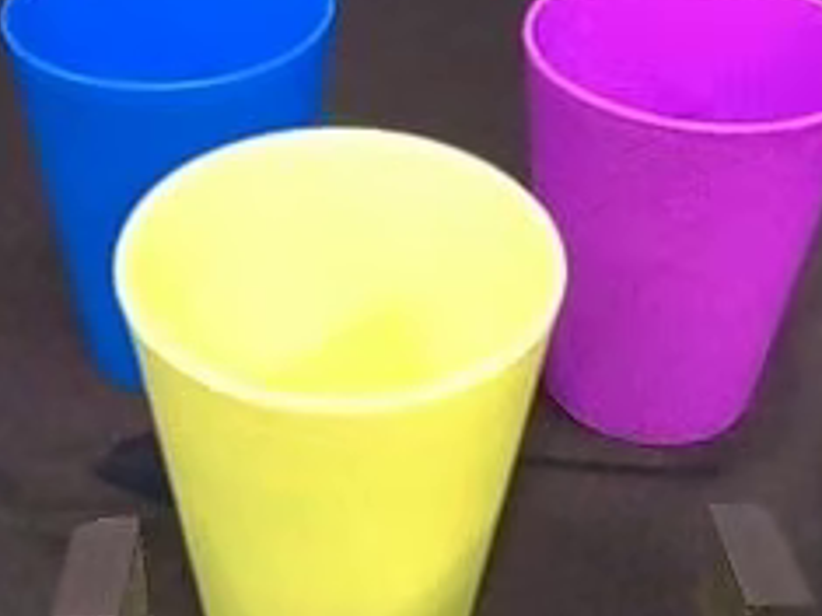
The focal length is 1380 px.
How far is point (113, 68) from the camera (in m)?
0.29
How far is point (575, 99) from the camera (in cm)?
23.6
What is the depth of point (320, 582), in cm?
19.5
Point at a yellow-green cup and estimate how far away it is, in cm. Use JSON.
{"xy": [341, 295], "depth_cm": 23.3}
